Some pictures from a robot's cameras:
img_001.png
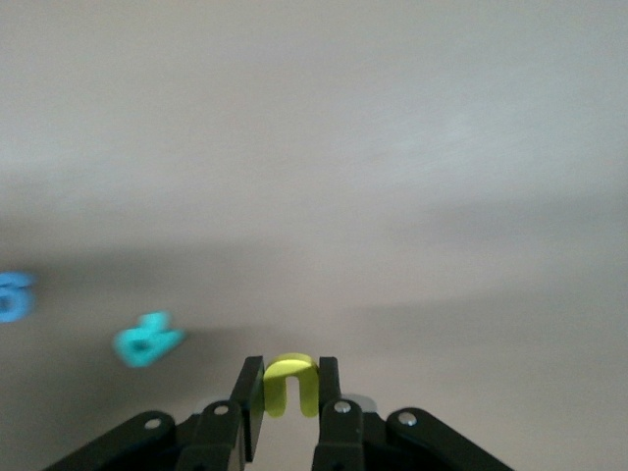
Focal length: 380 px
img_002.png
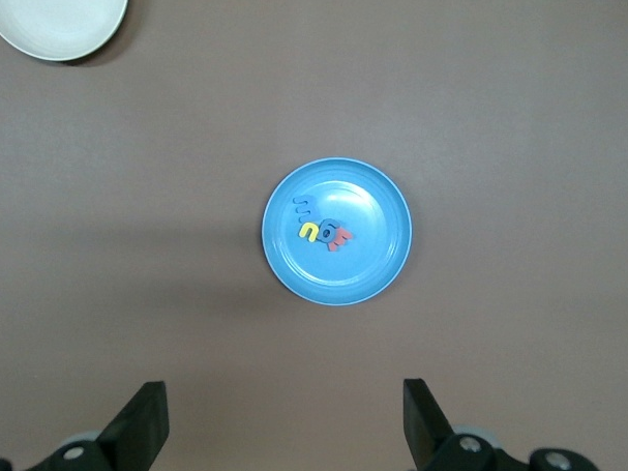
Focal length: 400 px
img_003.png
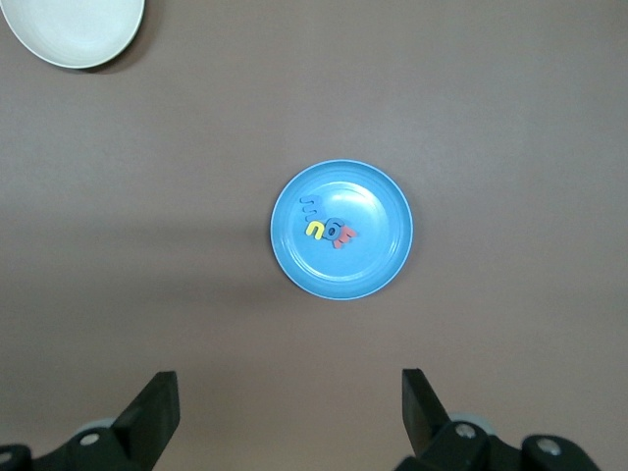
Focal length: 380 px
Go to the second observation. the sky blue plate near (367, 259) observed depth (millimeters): 550
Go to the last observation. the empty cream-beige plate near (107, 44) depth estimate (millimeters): 526
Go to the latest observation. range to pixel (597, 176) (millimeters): 529
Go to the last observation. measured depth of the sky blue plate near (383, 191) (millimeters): 534
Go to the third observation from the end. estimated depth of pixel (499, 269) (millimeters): 262
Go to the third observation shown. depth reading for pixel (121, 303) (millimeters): 580
